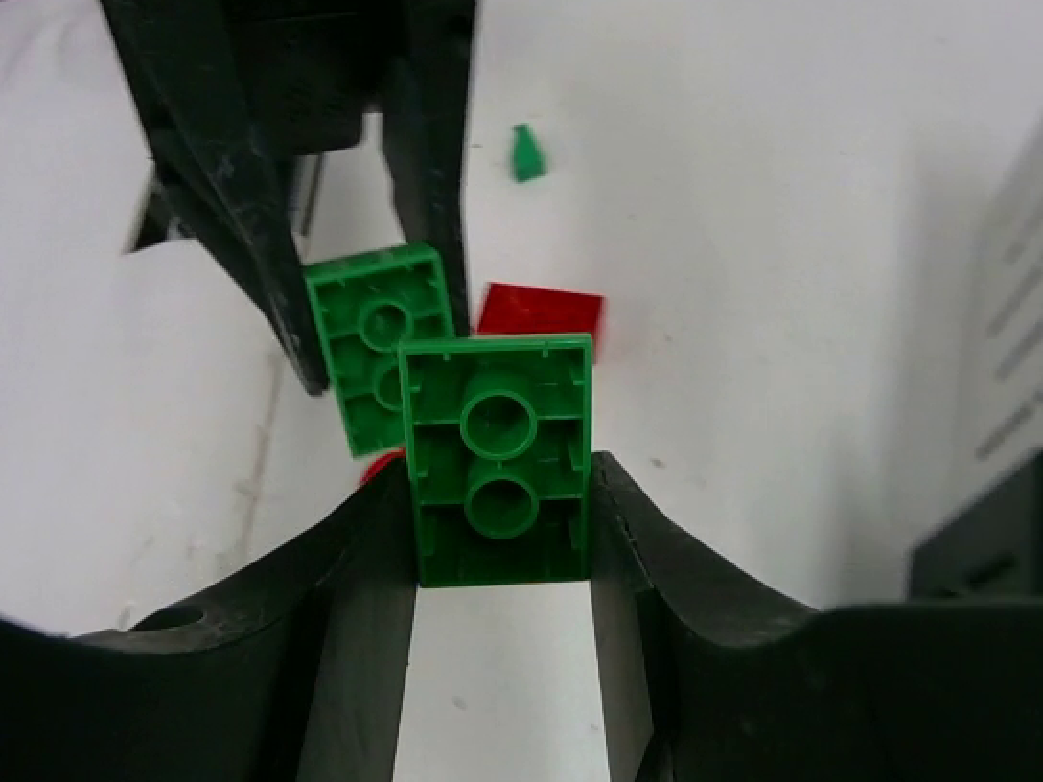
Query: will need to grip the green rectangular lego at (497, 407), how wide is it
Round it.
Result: Around 3 centimetres across.
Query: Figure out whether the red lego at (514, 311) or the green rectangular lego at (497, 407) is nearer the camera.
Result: I'd say the green rectangular lego.
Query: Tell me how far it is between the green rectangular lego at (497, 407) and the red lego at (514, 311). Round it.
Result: 26 centimetres or so.
